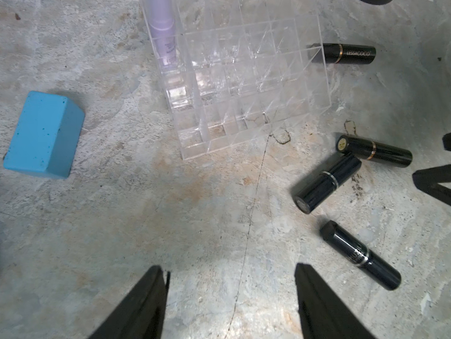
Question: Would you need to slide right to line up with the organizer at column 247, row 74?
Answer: Yes.

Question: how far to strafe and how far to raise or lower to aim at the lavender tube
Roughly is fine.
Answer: 5 cm to the left, 10 cm up.

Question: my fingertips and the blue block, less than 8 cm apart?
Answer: No.

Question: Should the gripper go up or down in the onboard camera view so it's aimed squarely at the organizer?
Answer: Up.

